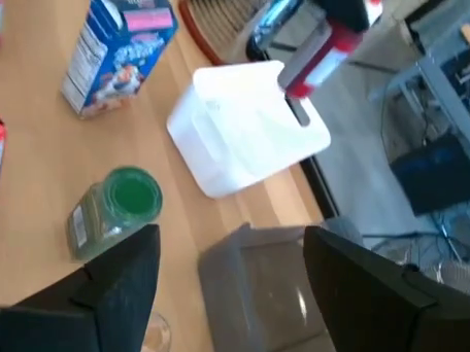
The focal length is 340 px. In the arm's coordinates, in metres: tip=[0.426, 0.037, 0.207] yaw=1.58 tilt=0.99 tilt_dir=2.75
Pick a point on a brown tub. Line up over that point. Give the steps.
Brown tub: pixel (273, 283)
Going straight down, the gripper lands at: (81, 320)
Offset right in the image ≈ 0.220 m
Offset up in the image ≈ 0.057 m
Image right, in the arm's axes = (cos(yaw), sin(yaw)) = (cos(1.58), sin(1.58)) = (-0.009, 1.000)
Image up, in the arm's axes = (-sin(yaw), cos(yaw)) = (-1.000, -0.009)
Move = offset right × image right + offset up × image up = 0.220 × (-0.009, 1.000) + 0.057 × (-1.000, -0.009) = (-0.059, 0.219) m
Target = tip + move = (0.426, 0.037) + (-0.059, 0.219) = (0.367, 0.256) m
Length of the move = √((-0.059)² + 0.219²) = 0.227 m
Lined up to begin with (within 0.02 m)? 0.227 ≥ 0.02, so no
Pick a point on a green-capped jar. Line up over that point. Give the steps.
Green-capped jar: pixel (112, 210)
Going straight down, the gripper lands at: (81, 320)
Offset right in the image ≈ -0.013 m, ignoring height (the point only appears right of the landing spot because of the viewpoint)
Offset up in the image ≈ 0.055 m
Image right, in the arm's axes = (cos(yaw), sin(yaw)) = (cos(1.58), sin(1.58)) = (-0.009, 1.000)
Image up, in the arm's axes = (-sin(yaw), cos(yaw)) = (-1.000, -0.009)
Move = offset right × image right + offset up × image up = -0.013 × (-0.009, 1.000) + 0.055 × (-1.000, -0.009) = (-0.055, -0.013) m
Target = tip + move = (0.426, 0.037) + (-0.055, -0.013) = (0.371, 0.024) m
Length of the move = √((-0.055)² + (-0.013)²) = 0.057 m
Lined up to begin with (within 0.02 m)? 0.057 ≥ 0.02, so no
